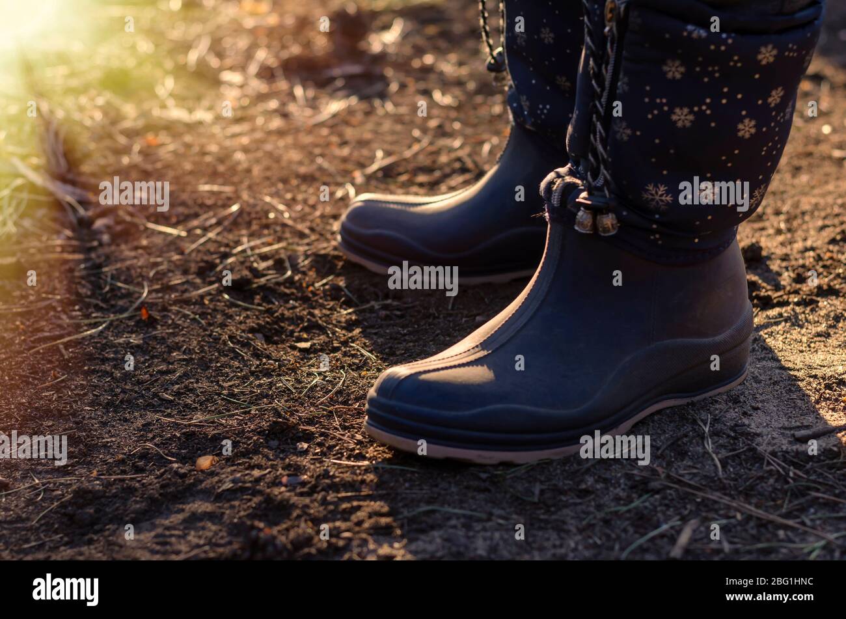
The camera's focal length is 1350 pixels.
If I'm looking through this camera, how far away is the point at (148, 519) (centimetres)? 88.1 centimetres
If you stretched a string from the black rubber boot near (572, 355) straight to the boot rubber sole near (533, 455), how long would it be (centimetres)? 7.3 centimetres
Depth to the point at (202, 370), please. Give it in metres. 1.059 metres
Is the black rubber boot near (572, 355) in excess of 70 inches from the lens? No
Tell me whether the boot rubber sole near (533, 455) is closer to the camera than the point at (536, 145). Yes
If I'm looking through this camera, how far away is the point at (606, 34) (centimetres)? 85.9 centimetres
